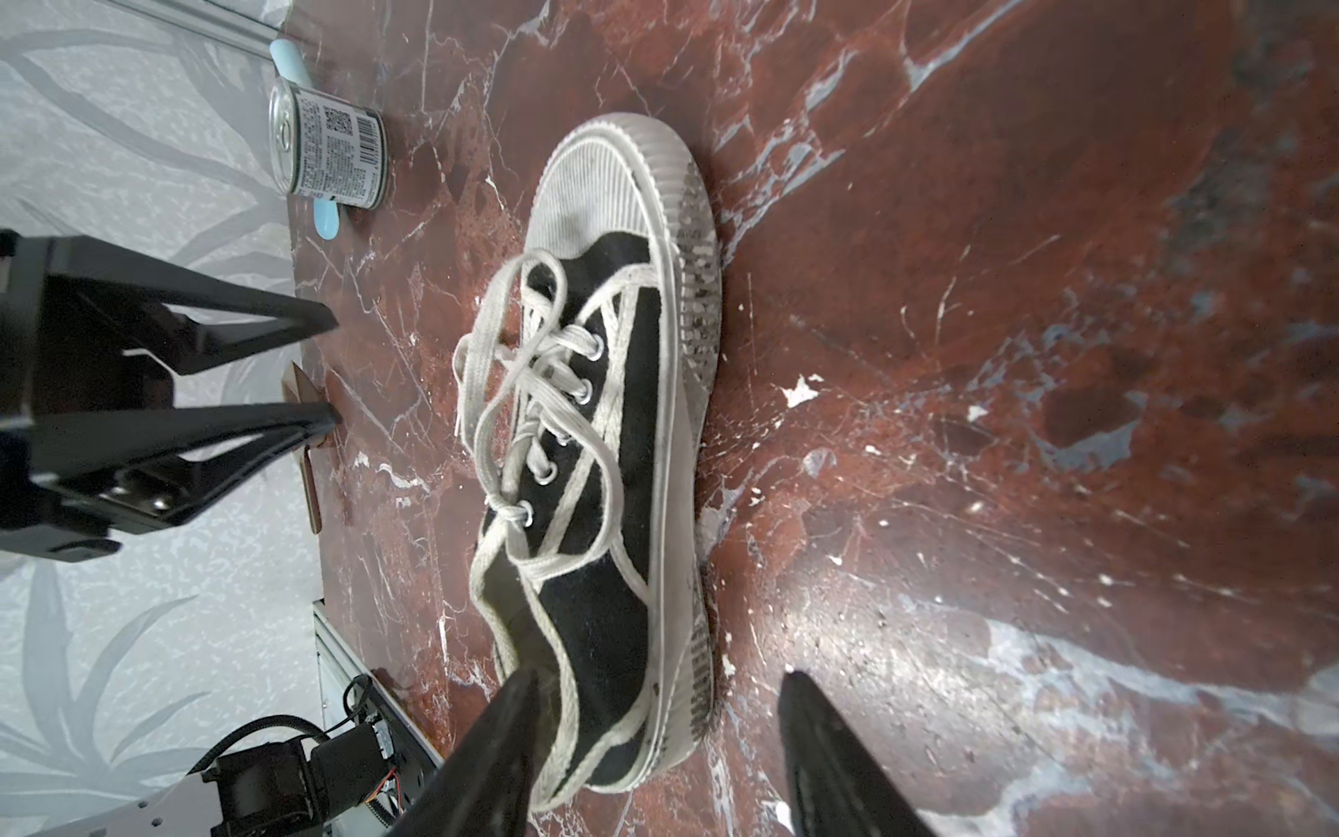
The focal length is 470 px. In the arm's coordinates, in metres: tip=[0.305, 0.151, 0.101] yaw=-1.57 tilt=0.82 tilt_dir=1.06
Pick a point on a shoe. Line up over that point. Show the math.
Shoe: pixel (583, 570)
Spot straight below the gripper: (833, 556)
Gap right in the image ≈ -0.054 m
Gap up in the image ≈ 0.001 m
Image right, in the arm's axes = (cos(yaw), sin(yaw)) = (cos(-1.57), sin(-1.57)) = (0.001, -1.000)
Image up, in the arm's axes = (-sin(yaw), cos(yaw)) = (1.000, 0.001)
Move = gap right × image right + gap up × image up = -0.054 × (0.001, -1.000) + 0.001 × (1.000, 0.001) = (0.001, 0.054) m
Goal = tip + move = (0.305, 0.151) + (0.001, 0.054) = (0.306, 0.205) m
Distance to move = √(0.001² + 0.054²) = 0.054 m
Lined up already (within 0.02 m)? 0.054 ≥ 0.02, so no
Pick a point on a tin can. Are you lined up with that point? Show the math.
Tin can: pixel (328, 137)
Spot straight below the gripper: (833, 556)
Gap right in the image ≈ -0.369 m
Gap up in the image ≈ 0.223 m
Image right, in the arm's axes = (cos(yaw), sin(yaw)) = (cos(-1.57), sin(-1.57)) = (0.001, -1.000)
Image up, in the arm's axes = (-sin(yaw), cos(yaw)) = (1.000, 0.001)
Move = gap right × image right + gap up × image up = -0.369 × (0.001, -1.000) + 0.223 × (1.000, 0.001) = (0.223, 0.369) m
Goal = tip + move = (0.305, 0.151) + (0.223, 0.369) = (0.528, 0.520) m
Distance to move = √(0.223² + 0.369²) = 0.431 m
Lined up (within 0.02 m)? 0.431 ≥ 0.02, so no
